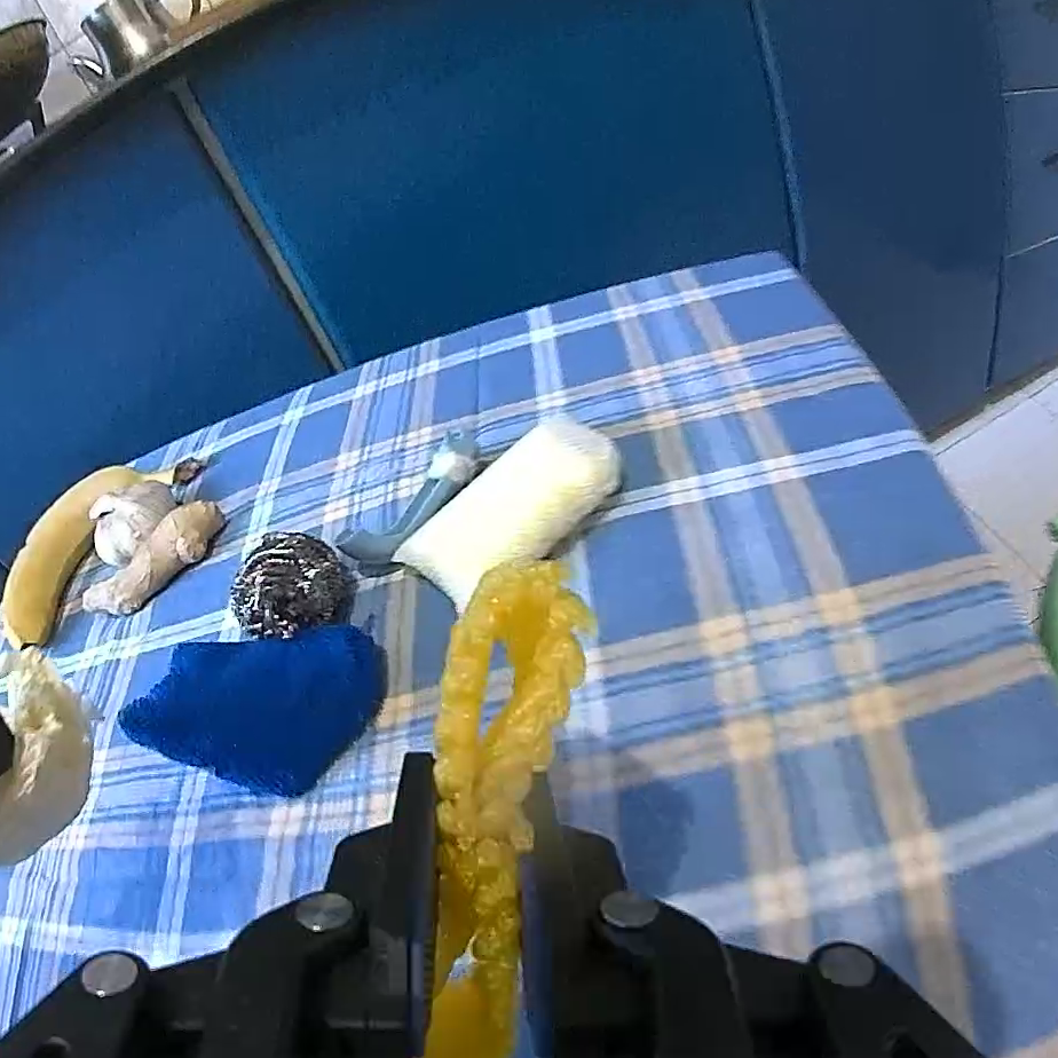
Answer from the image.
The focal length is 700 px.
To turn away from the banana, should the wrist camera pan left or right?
right
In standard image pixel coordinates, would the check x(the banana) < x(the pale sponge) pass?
yes
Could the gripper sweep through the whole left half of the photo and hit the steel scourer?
yes
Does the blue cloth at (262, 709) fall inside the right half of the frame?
no
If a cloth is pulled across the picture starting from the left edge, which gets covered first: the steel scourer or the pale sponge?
the steel scourer
